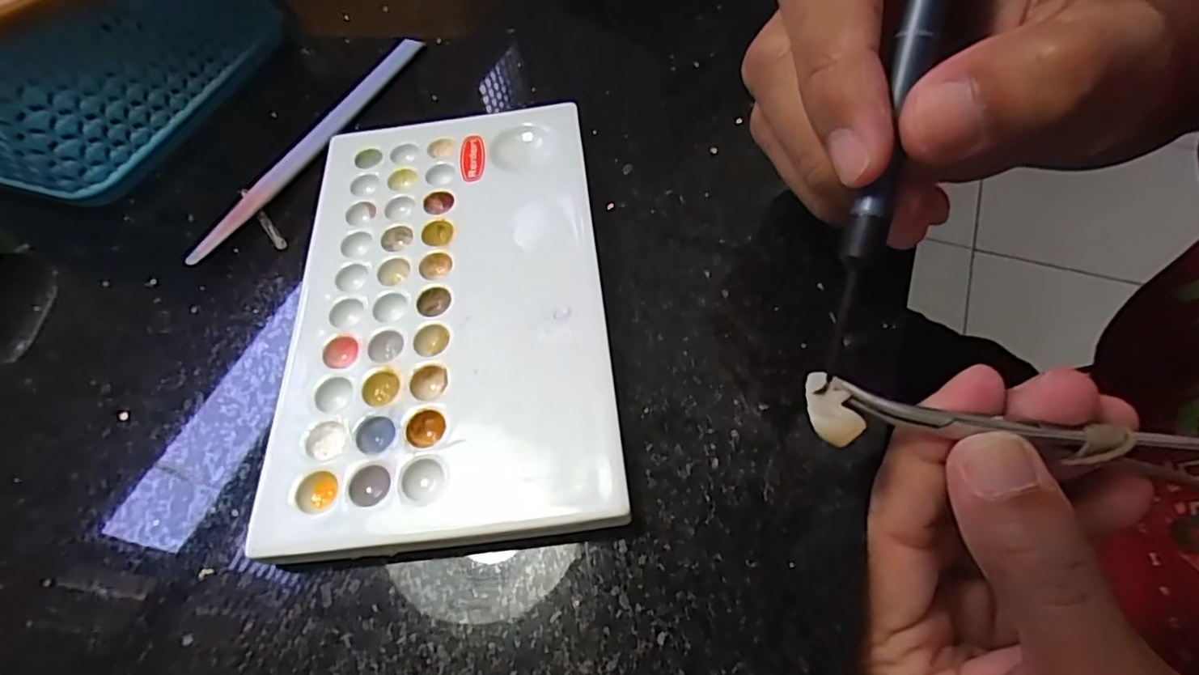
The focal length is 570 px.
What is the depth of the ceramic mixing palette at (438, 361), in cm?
17.9
